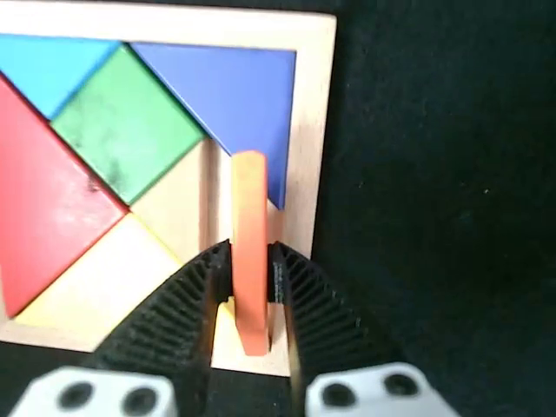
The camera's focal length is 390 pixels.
Question: Quick one: depth of pixel (548, 52) (cm)?
Answer: roughly 11.3 centimeters

Question: Please compare pixel (199, 350) and the dark blue triangle at (235, 87) and say which is nearer to the camera.
Answer: pixel (199, 350)

Question: How far is pixel (438, 156) from where the picture was taken (cm)?
Answer: roughly 12.5 centimeters

Question: Tell me how far into the scene pixel (204, 15) sits, measured from the camera. Use cm.
Answer: roughly 11.6 centimeters

